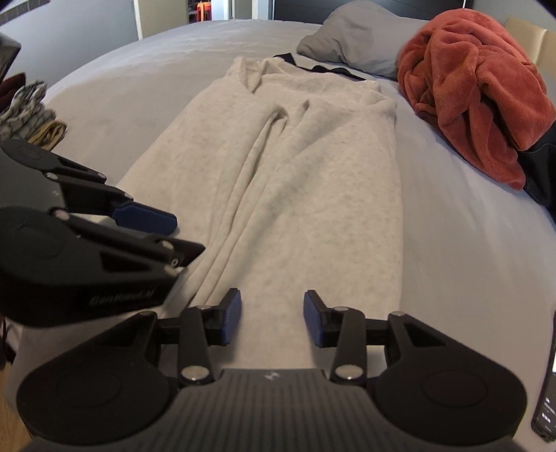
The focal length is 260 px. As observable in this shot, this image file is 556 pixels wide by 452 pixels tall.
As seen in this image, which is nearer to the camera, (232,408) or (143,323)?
(232,408)

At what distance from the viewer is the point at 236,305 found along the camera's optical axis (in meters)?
0.12

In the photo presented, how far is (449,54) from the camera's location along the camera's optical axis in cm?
28.4

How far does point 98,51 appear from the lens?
4.144 ft

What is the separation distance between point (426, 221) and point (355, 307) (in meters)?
0.15

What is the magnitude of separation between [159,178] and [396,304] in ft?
0.70

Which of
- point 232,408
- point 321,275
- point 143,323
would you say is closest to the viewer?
point 232,408

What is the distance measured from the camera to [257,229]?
18.1cm

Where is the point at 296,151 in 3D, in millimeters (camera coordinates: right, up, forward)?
(16, 66, 224)

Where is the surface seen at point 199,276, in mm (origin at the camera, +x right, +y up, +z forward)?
(-49, -31, 153)

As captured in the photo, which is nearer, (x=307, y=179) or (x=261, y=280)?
(x=261, y=280)

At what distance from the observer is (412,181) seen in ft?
0.91

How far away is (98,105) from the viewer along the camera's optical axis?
1.290ft

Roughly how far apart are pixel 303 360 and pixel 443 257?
0.17 metres

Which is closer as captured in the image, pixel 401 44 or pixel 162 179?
pixel 162 179

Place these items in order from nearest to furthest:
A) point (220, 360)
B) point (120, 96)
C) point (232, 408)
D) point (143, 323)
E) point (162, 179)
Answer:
point (232, 408) → point (143, 323) → point (220, 360) → point (162, 179) → point (120, 96)

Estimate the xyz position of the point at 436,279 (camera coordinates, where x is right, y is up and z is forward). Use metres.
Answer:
(0.141, -0.046, 0.197)

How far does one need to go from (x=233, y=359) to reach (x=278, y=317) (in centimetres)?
3.9

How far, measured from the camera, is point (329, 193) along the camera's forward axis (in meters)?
0.20

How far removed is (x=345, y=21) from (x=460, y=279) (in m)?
0.83

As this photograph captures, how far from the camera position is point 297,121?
0.831 feet

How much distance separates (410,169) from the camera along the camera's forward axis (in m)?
0.29

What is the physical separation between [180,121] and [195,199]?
119mm
